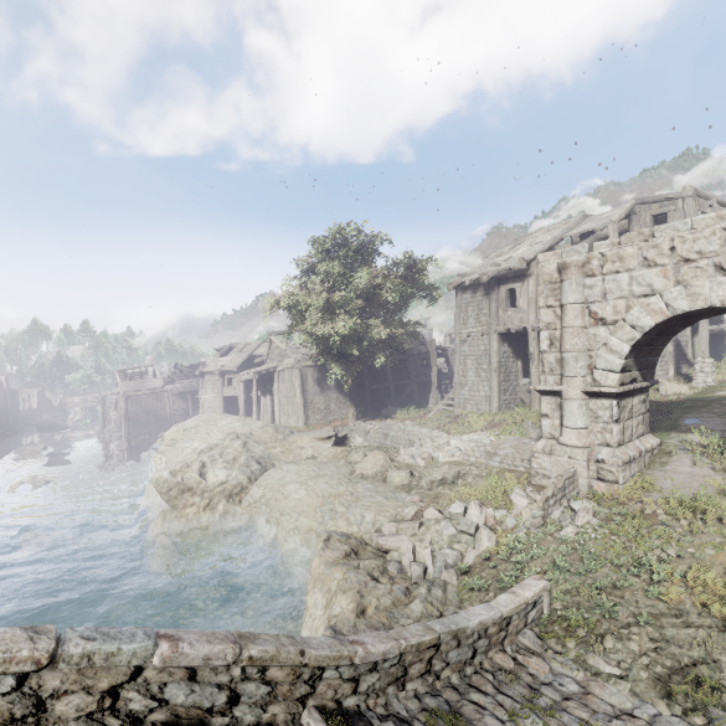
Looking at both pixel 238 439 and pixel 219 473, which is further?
pixel 238 439

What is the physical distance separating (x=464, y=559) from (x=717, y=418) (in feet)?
32.2

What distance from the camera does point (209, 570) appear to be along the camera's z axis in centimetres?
1358

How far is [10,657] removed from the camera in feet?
8.84

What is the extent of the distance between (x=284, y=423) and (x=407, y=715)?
3152cm

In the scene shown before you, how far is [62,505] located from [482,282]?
2842 centimetres

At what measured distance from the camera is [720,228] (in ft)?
26.5

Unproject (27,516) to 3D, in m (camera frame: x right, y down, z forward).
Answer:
(-19.13, 8.85, 23.07)

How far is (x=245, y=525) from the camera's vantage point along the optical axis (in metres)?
15.4

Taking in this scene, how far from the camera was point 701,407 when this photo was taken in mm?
13597

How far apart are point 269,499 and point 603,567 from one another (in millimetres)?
11295

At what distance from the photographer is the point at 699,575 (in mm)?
6649

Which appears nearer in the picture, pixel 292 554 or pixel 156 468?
pixel 292 554

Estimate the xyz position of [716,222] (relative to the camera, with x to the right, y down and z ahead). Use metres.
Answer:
(7.39, -2.91, 8.15)

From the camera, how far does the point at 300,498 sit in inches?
546

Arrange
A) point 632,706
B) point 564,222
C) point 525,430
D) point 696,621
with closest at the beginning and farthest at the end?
1. point 632,706
2. point 696,621
3. point 525,430
4. point 564,222

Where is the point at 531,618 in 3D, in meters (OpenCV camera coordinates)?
(2.88, 4.37, 6.53)

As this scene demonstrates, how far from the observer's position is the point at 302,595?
409 inches

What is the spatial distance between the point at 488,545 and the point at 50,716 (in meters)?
8.26

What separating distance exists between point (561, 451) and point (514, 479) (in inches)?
64.5

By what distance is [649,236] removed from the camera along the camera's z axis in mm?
9099

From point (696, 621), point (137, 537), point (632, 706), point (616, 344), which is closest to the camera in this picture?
point (632, 706)

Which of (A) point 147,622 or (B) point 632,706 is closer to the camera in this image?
(B) point 632,706
